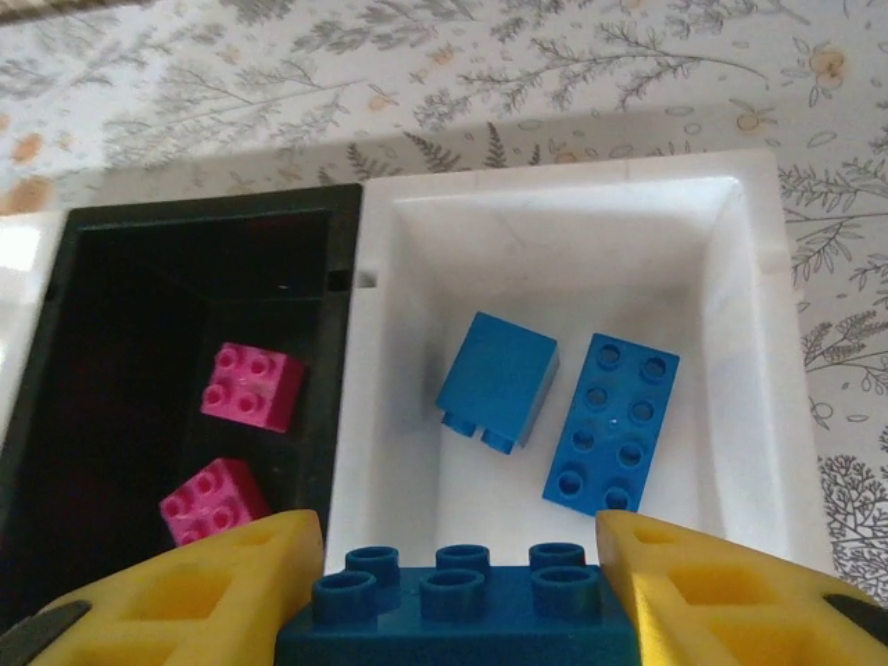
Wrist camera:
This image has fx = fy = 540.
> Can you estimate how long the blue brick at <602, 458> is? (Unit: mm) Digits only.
62
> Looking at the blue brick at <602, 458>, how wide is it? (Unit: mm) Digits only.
31
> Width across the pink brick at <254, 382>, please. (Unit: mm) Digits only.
36
